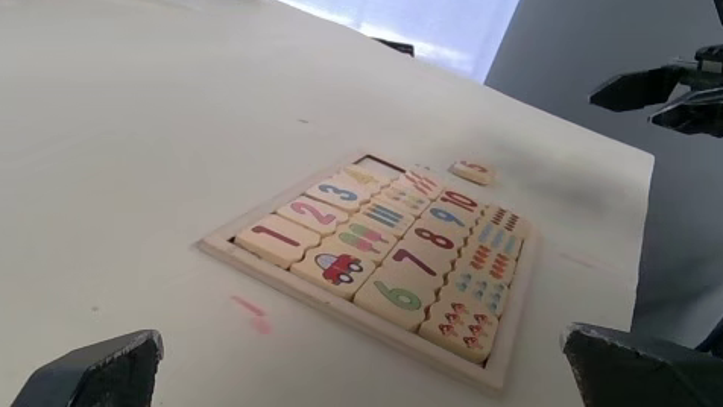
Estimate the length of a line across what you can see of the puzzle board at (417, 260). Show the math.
Real size ≈ 13.0 cm
Endpoints: (282, 193), (521, 312)
Size in pixels = √((521 − 282)² + (312 − 193)²) = 267 px
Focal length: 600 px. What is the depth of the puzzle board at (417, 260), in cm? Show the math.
Distance = focal length × real size / size in pixels = 600 × 13.0 / 267 = 29.2 cm
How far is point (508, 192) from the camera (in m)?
0.444
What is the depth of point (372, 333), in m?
0.227
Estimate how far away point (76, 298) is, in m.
0.191
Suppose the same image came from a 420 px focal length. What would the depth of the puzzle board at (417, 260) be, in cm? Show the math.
Distance = focal length × real size / size in pixels = 420 × 13.0 / 267 = 20.4 cm
